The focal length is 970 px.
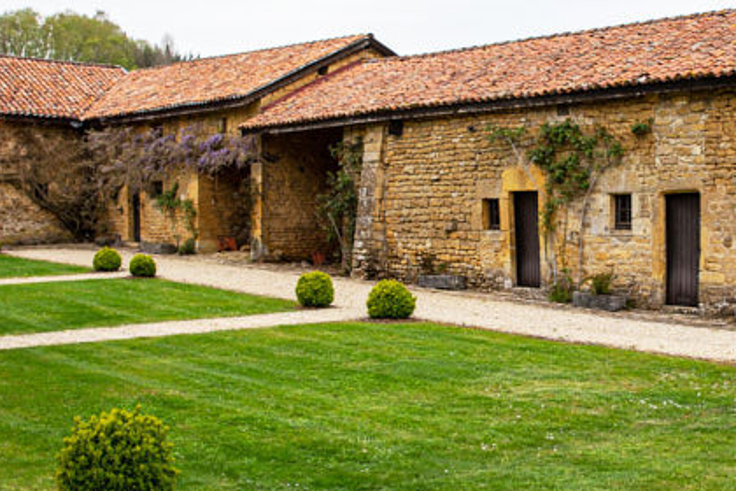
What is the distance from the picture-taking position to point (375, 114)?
19.9 m

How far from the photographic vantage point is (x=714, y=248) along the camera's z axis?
14.0 m

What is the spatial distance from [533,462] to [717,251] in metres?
8.48

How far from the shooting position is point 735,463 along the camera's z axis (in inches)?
250

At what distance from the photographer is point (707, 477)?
19.9ft

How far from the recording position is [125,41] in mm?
57650

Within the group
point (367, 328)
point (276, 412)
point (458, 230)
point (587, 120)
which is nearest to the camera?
point (276, 412)

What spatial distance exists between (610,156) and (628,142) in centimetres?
39

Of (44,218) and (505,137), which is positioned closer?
(505,137)

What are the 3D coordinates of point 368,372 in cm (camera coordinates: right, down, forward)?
(5, 129, 1020)

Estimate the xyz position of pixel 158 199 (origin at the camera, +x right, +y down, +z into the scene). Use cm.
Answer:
(-554, -133, 2802)

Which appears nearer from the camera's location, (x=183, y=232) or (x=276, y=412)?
(x=276, y=412)

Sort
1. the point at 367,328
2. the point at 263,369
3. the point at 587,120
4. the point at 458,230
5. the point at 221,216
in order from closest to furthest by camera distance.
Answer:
the point at 263,369, the point at 367,328, the point at 587,120, the point at 458,230, the point at 221,216

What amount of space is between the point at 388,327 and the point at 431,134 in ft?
21.2

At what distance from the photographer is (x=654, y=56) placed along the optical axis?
1545cm

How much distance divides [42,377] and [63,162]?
2159 centimetres

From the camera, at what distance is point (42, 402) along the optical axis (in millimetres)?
9275

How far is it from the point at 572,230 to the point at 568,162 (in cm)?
117

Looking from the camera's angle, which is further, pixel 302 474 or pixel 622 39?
pixel 622 39

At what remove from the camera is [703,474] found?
20.1 ft

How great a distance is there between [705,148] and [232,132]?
14.6 meters

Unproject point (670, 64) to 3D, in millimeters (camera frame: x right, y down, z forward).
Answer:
(4765, -2873, 14671)

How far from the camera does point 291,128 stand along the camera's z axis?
22667 millimetres
